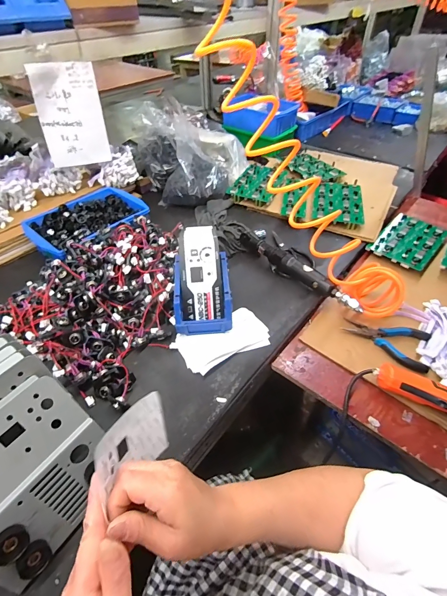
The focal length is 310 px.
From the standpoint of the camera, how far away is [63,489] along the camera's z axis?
0.347m

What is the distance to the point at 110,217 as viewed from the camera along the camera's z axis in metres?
0.740

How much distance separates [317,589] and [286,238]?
663mm

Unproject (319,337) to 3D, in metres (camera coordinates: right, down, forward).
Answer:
(0.184, 0.075, 0.584)

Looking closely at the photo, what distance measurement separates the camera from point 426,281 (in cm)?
70.2

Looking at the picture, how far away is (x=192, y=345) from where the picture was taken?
1.763ft

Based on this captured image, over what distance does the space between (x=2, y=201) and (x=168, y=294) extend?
1.780ft

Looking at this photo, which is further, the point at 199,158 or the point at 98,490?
the point at 199,158

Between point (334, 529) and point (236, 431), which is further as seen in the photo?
point (236, 431)

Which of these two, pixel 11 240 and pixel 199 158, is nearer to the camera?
pixel 11 240

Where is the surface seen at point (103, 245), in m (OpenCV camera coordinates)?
(-0.237, -0.104, 0.602)

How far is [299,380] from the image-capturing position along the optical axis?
53.2 cm

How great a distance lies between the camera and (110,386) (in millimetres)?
472

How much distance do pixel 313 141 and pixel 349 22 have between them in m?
1.056

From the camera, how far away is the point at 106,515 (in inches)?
9.39

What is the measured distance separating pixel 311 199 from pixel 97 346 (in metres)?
0.682

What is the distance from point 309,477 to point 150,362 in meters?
0.303

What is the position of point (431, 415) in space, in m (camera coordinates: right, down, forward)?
(0.327, 0.184, 0.480)

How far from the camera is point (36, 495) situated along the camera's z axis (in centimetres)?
32.7

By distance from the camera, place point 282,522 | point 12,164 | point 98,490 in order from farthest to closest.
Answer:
point 12,164, point 282,522, point 98,490

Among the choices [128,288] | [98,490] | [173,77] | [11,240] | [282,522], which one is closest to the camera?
[98,490]

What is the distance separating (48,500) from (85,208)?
0.619m

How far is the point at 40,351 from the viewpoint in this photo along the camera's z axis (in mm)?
516
